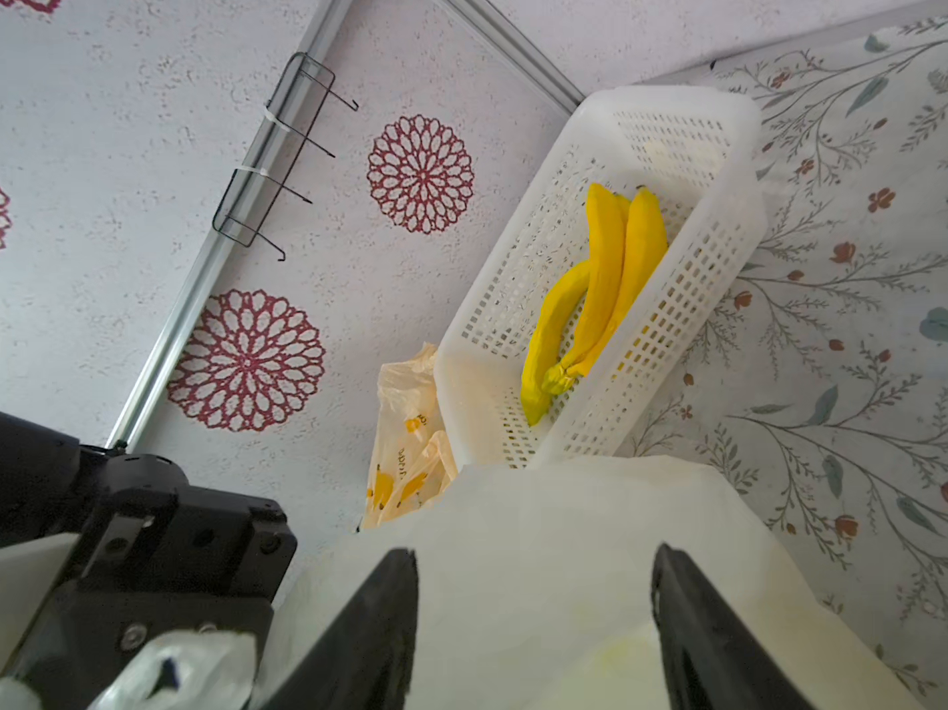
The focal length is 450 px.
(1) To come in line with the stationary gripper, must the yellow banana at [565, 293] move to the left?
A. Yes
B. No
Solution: A
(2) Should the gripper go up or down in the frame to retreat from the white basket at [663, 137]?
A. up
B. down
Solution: B
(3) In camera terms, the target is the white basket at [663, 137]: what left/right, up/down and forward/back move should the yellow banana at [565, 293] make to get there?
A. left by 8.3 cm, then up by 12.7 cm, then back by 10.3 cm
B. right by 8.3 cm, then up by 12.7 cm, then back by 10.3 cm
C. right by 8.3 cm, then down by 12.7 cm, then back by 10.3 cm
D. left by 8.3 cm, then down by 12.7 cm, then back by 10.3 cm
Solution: B
